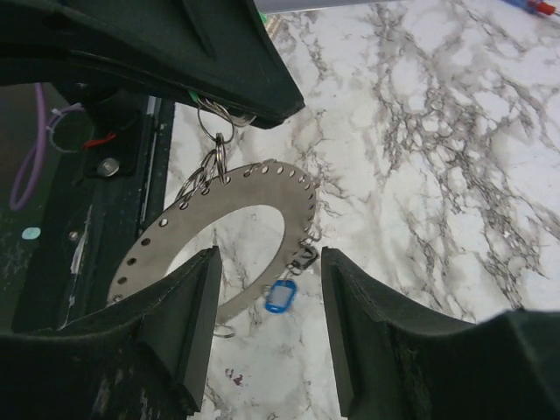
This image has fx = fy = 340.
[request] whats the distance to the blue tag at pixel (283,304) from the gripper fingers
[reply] The fingertips are 22.5 cm from the blue tag at pixel (283,304).
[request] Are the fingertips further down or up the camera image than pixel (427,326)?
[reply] In the camera image, the fingertips appear further up.
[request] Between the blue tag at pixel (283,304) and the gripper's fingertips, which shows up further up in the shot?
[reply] The gripper's fingertips are further up in the shot.
